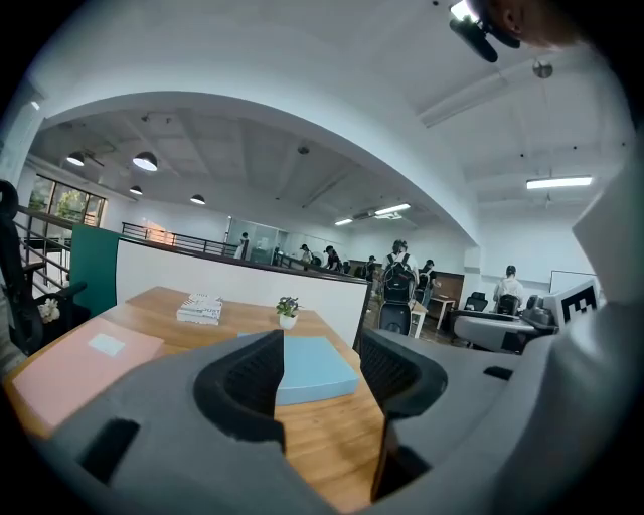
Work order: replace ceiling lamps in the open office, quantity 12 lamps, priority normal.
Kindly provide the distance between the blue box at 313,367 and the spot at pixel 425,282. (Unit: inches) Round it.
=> about 141 inches
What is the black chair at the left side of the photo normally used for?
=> It is normally used for sitting on, such as when working at a desk.
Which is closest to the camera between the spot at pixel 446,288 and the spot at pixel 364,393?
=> the spot at pixel 364,393
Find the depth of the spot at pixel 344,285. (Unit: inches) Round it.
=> about 43 inches
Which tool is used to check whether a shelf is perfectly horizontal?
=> a spirit level
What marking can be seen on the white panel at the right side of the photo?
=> It has a black and white square pattern, like a printed marker tag.
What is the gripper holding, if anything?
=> nothing visible
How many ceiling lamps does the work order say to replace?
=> The work order says to replace 12 lamps.
